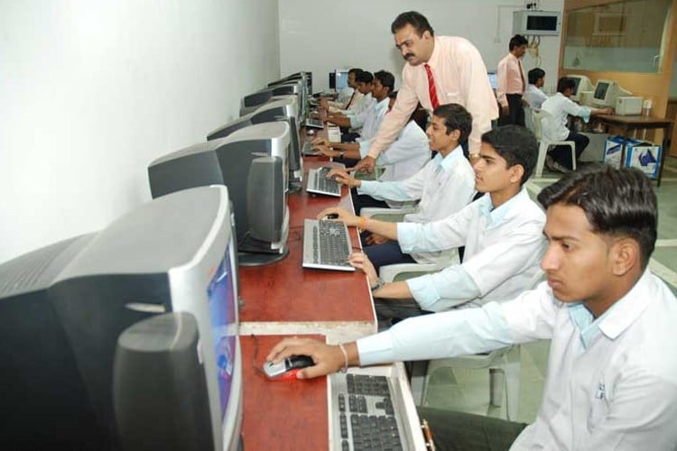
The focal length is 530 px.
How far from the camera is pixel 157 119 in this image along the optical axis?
1.75m

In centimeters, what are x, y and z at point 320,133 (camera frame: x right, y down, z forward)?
(-16, -84, 490)

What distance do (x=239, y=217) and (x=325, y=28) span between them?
713 centimetres

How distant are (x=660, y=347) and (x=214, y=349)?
0.76 m

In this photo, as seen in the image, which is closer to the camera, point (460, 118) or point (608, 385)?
point (608, 385)

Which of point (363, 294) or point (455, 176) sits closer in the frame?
point (363, 294)

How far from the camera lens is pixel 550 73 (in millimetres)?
8633

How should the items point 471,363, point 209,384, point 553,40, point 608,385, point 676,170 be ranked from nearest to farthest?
point 209,384 < point 608,385 < point 471,363 < point 676,170 < point 553,40

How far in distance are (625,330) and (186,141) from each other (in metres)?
1.69

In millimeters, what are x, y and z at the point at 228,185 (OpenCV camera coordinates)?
(-329, -120, 1600)

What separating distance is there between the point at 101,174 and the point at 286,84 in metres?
2.93

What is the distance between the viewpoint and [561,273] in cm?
103

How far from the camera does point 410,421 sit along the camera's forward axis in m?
1.01

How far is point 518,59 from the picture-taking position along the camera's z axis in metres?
6.69

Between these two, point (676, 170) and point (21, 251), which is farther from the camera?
point (676, 170)

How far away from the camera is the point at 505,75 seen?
6660 mm

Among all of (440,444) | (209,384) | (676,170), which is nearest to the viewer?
(209,384)

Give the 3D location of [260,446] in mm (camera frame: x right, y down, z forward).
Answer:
(-139, 393, 948)

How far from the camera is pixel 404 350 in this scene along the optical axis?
1.27 metres

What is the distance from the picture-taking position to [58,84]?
3.64 ft

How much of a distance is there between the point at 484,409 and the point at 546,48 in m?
7.75

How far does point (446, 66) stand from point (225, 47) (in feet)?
4.19

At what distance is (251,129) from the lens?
176 centimetres
